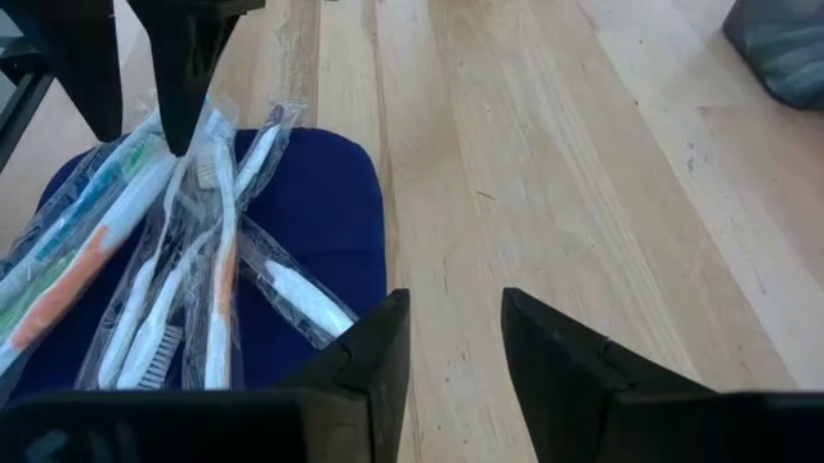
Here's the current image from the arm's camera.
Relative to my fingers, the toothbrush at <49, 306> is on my left.
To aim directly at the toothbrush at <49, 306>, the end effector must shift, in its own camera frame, down.
